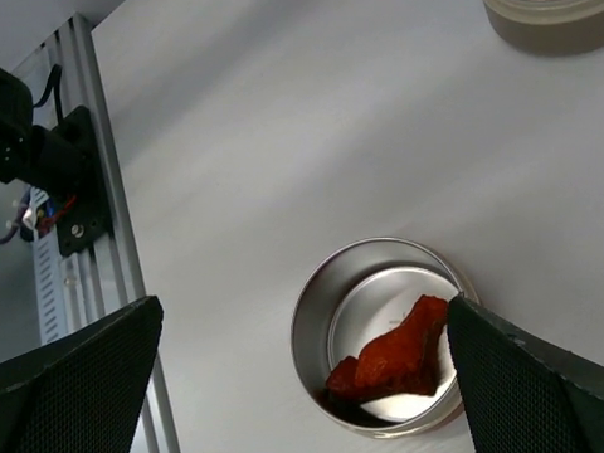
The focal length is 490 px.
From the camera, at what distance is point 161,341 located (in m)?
0.423

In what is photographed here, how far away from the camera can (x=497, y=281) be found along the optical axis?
301 mm

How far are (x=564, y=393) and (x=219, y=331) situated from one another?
33.7cm

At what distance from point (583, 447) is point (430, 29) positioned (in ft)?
1.245

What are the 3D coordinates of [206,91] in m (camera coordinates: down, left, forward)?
(-0.139, 0.098, 0.515)

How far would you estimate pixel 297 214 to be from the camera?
398 millimetres

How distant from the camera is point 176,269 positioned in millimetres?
444

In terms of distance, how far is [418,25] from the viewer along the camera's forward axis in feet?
1.330

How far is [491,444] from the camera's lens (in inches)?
4.53

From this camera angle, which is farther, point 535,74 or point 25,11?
point 25,11

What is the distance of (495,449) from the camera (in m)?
0.112

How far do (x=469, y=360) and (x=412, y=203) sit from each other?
228mm

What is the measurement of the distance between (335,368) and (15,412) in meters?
0.237

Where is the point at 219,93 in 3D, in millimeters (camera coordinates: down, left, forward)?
(-133, 83, 502)

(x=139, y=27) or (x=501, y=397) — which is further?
(x=139, y=27)

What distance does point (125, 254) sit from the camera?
487 millimetres

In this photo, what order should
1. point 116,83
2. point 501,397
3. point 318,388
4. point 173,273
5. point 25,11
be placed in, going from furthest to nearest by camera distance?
point 25,11, point 116,83, point 173,273, point 318,388, point 501,397

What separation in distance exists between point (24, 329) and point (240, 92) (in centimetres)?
34.0

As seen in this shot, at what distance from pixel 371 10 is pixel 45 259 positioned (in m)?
0.428

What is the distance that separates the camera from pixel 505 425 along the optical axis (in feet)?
0.350

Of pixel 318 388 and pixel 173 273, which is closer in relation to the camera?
pixel 318 388

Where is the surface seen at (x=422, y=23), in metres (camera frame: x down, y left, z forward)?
(-0.166, -0.098, 0.404)

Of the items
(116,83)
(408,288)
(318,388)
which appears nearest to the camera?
(318,388)
